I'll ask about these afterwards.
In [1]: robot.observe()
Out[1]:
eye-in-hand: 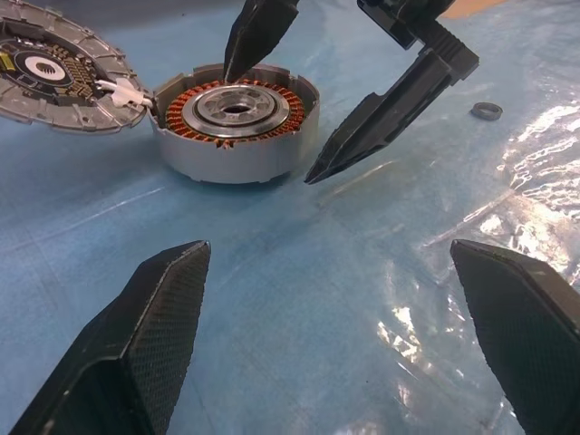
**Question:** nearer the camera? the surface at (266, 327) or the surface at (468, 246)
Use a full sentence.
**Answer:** Between the surface at (266, 327) and the surface at (468, 246), the lens is nearest to the surface at (468, 246).

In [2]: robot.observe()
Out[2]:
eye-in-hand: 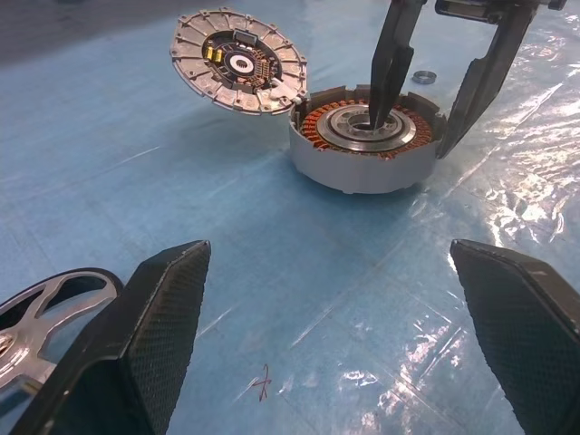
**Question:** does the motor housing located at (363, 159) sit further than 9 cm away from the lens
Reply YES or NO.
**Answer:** YES

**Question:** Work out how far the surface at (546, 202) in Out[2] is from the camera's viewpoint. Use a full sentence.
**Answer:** Measured from the camera, the surface at (546, 202) in Out[2] is 21.3 cm away.

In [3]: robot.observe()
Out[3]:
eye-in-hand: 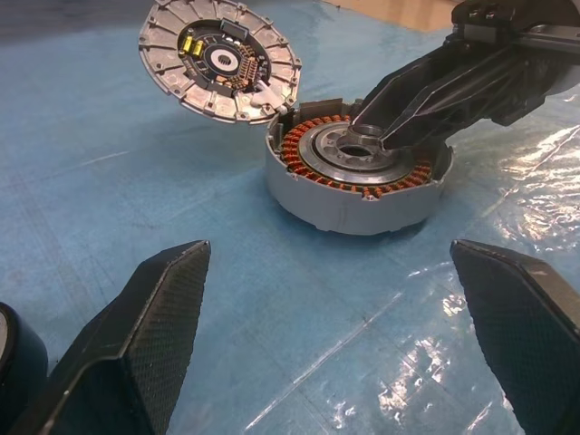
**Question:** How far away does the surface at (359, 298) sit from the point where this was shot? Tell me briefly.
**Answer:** The camera depth at the surface at (359, 298) is 15.4 cm.

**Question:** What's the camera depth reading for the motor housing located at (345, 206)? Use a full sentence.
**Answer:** The motor housing located at (345, 206) lies at roughly 15.6 cm from the camera.

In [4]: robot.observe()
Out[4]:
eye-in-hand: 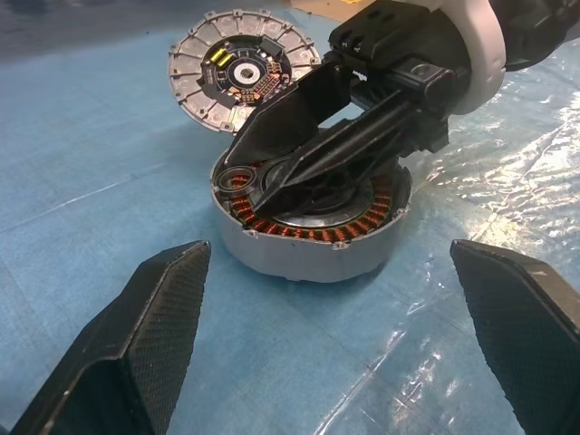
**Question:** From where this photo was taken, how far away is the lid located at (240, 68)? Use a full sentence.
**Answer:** Seen from the camera, the lid located at (240, 68) lies at a depth of 21.0 cm.

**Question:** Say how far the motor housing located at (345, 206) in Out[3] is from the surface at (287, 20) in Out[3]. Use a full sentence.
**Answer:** The motor housing located at (345, 206) in Out[3] and the surface at (287, 20) in Out[3] are 41.2 cm apart.

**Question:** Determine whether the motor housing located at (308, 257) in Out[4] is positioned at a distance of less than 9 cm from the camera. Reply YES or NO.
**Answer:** NO

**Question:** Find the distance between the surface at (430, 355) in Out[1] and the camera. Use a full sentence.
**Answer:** The z-distance from the camera to the surface at (430, 355) in Out[1] is 13.3 cm.

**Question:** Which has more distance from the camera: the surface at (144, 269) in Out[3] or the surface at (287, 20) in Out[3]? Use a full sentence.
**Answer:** Between the surface at (287, 20) in Out[3] and the surface at (144, 269) in Out[3], the more distant from the lens is the surface at (287, 20) in Out[3].

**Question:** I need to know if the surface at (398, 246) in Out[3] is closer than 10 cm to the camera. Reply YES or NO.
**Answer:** NO

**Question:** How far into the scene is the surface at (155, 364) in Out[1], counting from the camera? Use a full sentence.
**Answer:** The image puts the surface at (155, 364) in Out[1] at a depth of 6.7 cm.

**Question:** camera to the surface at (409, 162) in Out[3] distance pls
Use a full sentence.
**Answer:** The surface at (409, 162) in Out[3] is at a depth of 17.5 cm.

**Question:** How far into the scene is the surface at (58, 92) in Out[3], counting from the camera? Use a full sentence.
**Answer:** The camera sees the surface at (58, 92) in Out[3] at a depth of 30.0 cm.

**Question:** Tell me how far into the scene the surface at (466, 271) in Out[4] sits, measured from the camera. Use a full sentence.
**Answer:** The camera sees the surface at (466, 271) in Out[4] at a depth of 9.9 cm.

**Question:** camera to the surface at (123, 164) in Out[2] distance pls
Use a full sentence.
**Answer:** Seen from the camera, the surface at (123, 164) in Out[2] lies at a depth of 26.4 cm.

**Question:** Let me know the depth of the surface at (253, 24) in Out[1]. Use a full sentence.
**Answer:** From the lens, the surface at (253, 24) in Out[1] is about 17.3 cm away.

